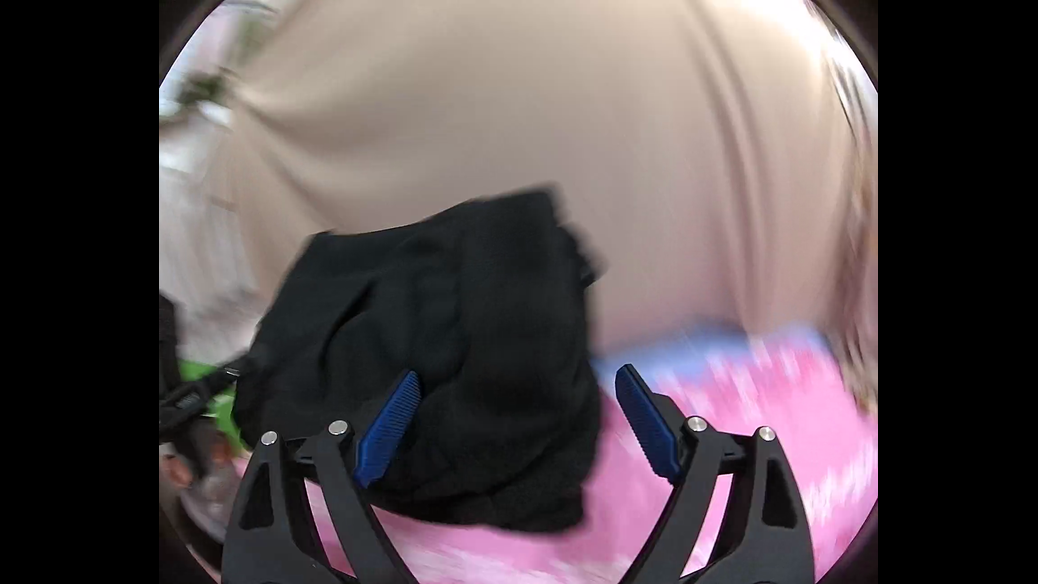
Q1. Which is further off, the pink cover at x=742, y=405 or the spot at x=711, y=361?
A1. The spot at x=711, y=361.

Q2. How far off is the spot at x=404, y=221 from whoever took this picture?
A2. 38 centimetres.

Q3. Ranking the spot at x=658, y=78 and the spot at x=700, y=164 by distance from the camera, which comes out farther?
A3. The spot at x=700, y=164.

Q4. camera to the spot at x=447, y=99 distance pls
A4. 28 centimetres.

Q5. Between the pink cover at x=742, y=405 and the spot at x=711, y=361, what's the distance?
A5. 12 centimetres.

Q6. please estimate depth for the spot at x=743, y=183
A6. 27 centimetres.

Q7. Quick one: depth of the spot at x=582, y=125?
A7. 29 centimetres.

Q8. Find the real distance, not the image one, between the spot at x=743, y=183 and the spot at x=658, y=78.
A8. 19 centimetres.

